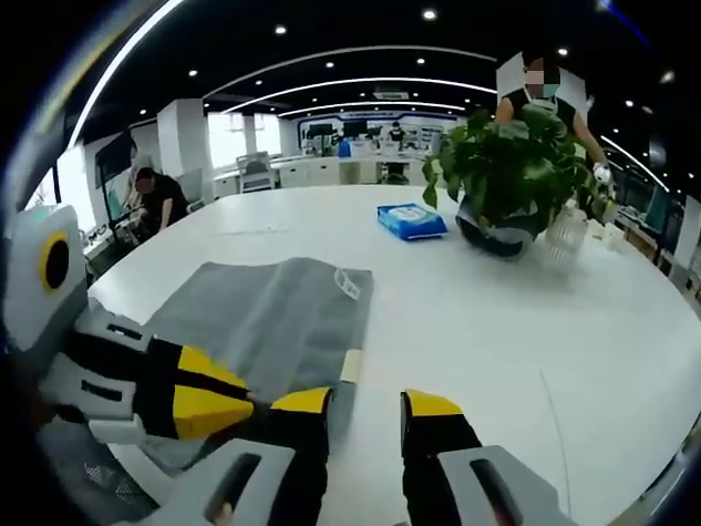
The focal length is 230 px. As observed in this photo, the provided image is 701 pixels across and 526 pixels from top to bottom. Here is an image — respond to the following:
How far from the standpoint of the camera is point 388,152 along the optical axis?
3.052m

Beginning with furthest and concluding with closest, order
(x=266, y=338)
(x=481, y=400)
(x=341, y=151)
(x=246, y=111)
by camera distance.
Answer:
1. (x=246, y=111)
2. (x=341, y=151)
3. (x=266, y=338)
4. (x=481, y=400)

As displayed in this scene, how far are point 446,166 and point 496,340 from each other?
38.0cm

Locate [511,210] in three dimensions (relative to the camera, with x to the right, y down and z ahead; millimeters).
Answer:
(277, -97, 332)

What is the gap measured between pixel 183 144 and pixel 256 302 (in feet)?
14.286

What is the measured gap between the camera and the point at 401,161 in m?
2.616

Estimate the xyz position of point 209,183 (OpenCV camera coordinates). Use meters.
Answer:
(-2.092, -1.223, 2.895)

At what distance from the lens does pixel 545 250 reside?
418 millimetres

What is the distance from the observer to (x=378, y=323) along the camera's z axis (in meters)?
0.268

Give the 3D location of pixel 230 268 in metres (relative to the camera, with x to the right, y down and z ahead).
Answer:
(-0.230, 0.007, 0.410)

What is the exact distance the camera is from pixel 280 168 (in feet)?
8.802

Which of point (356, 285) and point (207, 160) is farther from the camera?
point (207, 160)

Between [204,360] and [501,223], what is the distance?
449mm

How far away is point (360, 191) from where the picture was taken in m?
0.948

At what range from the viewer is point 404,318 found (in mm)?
273

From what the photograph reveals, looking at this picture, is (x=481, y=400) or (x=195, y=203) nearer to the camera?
(x=481, y=400)

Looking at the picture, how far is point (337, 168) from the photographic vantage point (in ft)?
8.561

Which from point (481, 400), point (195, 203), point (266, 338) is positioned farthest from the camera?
point (195, 203)

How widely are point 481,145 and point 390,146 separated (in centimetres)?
308.0

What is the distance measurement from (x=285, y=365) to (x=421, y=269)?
0.845 feet

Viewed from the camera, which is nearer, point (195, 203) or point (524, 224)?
point (524, 224)

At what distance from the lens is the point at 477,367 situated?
0.196 m

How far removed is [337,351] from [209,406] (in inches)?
6.34
